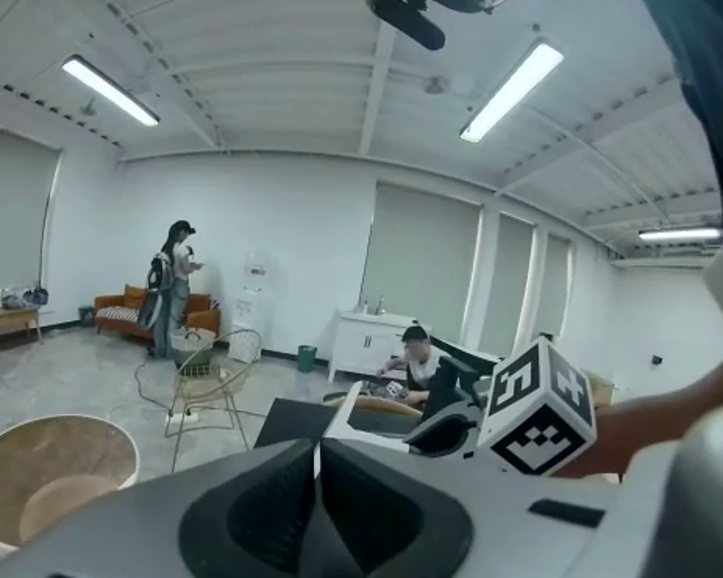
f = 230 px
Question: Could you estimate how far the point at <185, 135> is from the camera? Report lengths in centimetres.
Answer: about 235 cm

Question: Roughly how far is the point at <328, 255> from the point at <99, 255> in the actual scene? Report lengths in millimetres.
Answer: about 3568 mm

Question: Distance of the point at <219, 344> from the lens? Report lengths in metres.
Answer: about 2.65 m

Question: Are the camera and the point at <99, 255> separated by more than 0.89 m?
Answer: yes

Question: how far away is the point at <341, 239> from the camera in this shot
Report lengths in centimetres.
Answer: about 288 cm

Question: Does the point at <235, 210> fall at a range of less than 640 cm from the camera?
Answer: yes

